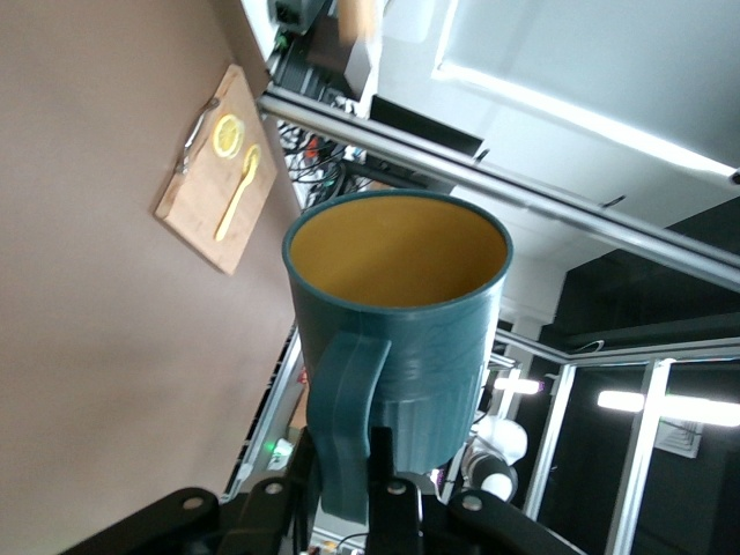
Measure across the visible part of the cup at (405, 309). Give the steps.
Actual size ≈ 11.6 cm
Edges: (388, 190), (430, 471)
Apparent size = √((430 − 388)² + (471 − 190)²) = 284 px
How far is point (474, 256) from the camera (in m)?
0.18
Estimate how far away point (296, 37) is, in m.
0.77
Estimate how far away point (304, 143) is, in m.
1.05
